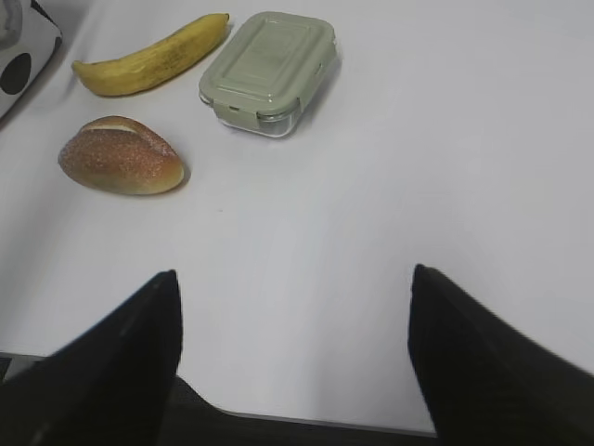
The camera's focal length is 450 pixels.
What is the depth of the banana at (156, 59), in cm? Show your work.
Physical size ≈ 17.7 cm
Edges: (84, 85), (228, 35)
Size in the image = √((228 − 84)² + (85 − 35)²) = 152 px
Depth = focal length × physical size / size in the image = 450 × 17.7 / 152 = 52.4 cm
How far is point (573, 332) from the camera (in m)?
0.32
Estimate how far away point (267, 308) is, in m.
0.36
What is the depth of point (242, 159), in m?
0.45
